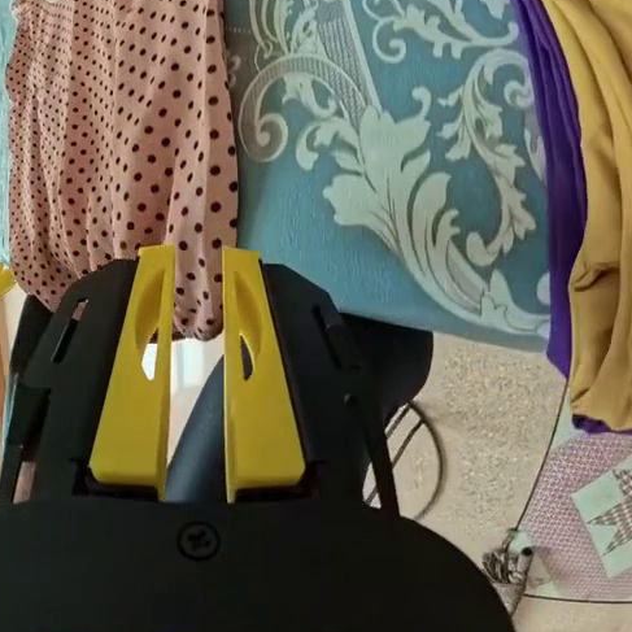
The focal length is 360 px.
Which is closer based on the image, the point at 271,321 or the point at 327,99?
the point at 271,321

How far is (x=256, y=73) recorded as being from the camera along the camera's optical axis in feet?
0.600

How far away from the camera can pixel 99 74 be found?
25.3 cm

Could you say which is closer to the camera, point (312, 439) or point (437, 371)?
point (312, 439)

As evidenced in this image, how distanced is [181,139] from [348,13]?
0.131m

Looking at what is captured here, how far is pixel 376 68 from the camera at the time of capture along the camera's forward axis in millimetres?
152

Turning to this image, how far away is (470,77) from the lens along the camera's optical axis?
135 mm

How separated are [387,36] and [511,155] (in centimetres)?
8.1

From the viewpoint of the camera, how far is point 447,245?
0.154 m

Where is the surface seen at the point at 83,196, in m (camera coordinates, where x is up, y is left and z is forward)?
(0.111, 0.213, 0.278)

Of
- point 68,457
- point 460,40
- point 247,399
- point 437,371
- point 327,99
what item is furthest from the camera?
point 437,371

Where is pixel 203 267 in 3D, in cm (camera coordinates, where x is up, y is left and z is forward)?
(2.8, 6.5, 20.3)

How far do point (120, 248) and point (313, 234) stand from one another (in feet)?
0.494

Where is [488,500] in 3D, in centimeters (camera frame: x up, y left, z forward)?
(-35.2, -35.2, 64.9)

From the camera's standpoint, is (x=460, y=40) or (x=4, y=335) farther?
(x=4, y=335)

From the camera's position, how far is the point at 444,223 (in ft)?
0.501

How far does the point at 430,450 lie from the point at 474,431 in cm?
9.3

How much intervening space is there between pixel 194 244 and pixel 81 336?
140mm

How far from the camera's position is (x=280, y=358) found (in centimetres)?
8.4

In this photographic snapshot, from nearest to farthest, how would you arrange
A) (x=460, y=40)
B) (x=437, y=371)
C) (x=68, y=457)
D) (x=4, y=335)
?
(x=68, y=457) < (x=460, y=40) < (x=437, y=371) < (x=4, y=335)

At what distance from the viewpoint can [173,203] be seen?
0.690ft

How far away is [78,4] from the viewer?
0.251 meters

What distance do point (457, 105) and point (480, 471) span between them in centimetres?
68.0
